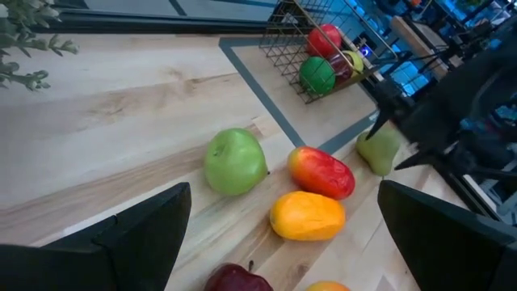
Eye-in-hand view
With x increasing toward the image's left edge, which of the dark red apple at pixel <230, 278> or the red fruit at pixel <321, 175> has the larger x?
the dark red apple
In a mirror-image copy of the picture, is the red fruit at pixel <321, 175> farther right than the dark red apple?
no
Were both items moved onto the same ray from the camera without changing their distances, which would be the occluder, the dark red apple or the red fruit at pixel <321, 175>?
the dark red apple
